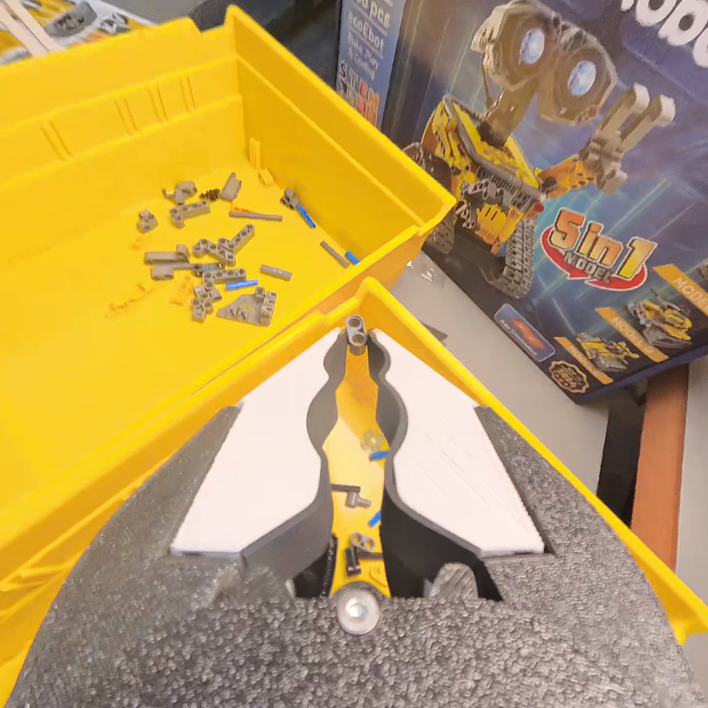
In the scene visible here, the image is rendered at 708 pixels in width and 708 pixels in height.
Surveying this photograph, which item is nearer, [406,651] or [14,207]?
[406,651]

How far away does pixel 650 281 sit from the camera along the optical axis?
0.653 ft

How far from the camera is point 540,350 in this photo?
0.292 meters

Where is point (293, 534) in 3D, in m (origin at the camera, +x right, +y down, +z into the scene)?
(-0.011, 0.032, 0.066)

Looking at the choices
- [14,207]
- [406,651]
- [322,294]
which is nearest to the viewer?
[406,651]

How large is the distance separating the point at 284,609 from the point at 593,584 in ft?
0.156

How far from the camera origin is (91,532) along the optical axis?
160 millimetres

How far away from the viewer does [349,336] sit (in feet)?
0.442

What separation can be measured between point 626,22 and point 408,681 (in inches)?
9.10

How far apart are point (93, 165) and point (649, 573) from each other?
0.394 m

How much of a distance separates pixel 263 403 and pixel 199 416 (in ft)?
0.255

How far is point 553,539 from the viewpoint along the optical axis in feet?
0.206

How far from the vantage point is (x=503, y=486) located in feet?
0.238

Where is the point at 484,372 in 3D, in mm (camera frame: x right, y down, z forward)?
(105, 15, 297)

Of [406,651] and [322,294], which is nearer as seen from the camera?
[406,651]

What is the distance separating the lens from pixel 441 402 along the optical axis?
0.095 m

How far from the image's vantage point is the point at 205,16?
156.0 cm

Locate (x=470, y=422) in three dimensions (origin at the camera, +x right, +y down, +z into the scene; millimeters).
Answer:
(28, 17, 89)

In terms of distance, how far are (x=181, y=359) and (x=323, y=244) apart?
0.145 m

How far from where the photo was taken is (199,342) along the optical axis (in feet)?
0.879

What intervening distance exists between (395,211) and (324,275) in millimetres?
80

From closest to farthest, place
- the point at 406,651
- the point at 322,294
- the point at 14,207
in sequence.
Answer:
1. the point at 406,651
2. the point at 322,294
3. the point at 14,207

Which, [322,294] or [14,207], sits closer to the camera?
[322,294]
